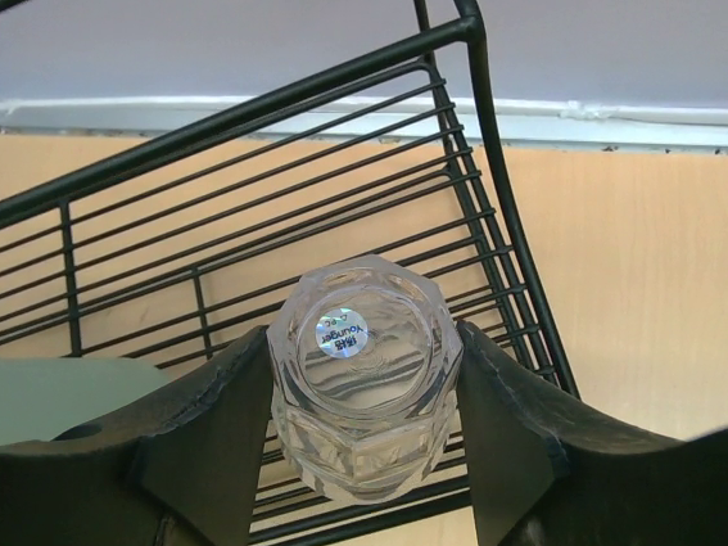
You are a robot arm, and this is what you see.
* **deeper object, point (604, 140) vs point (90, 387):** point (604, 140)
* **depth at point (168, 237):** 425 millimeters
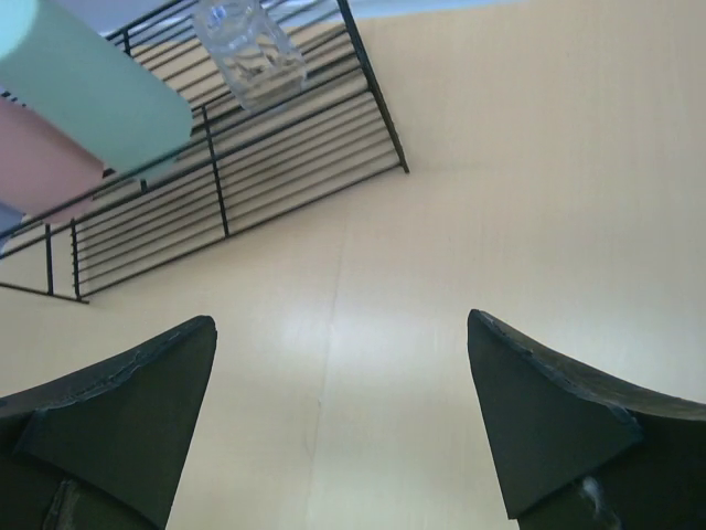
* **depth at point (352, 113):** 491 millimeters
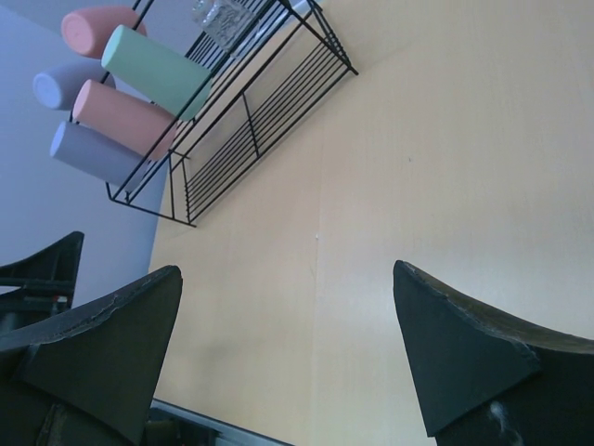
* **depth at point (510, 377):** 68 millimeters
